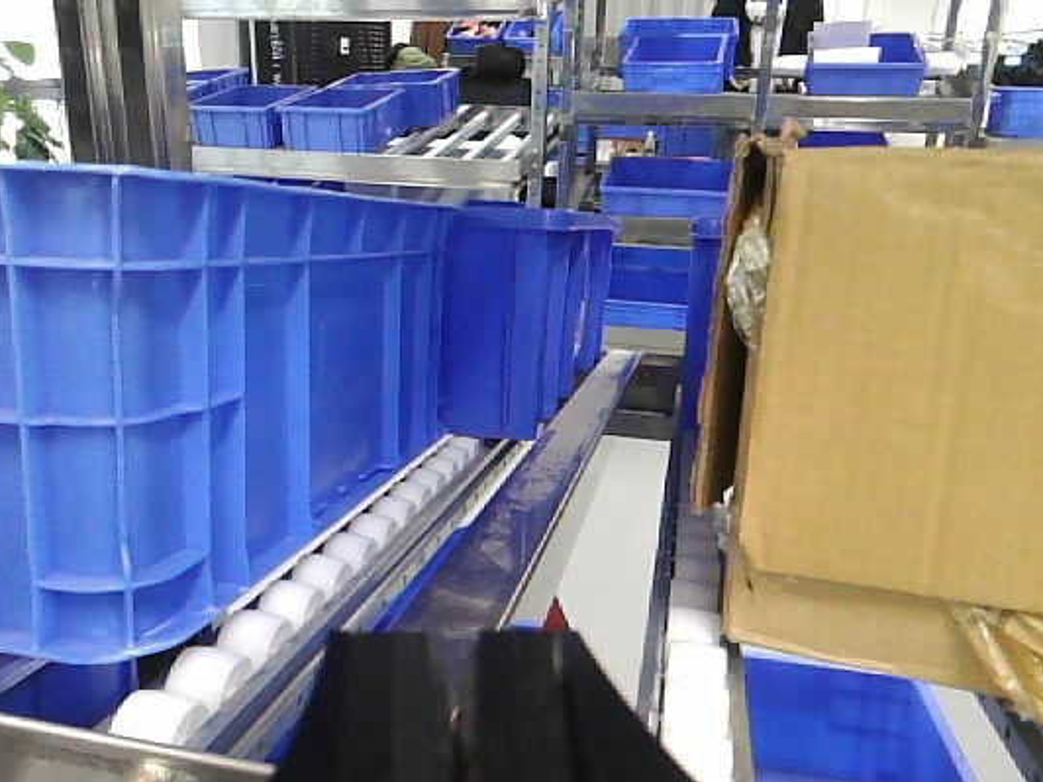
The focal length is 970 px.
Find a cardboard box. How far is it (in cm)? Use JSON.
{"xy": [904, 375], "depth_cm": 38.7}
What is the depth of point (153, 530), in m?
0.38
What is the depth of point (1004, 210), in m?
0.37
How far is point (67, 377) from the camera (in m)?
0.35
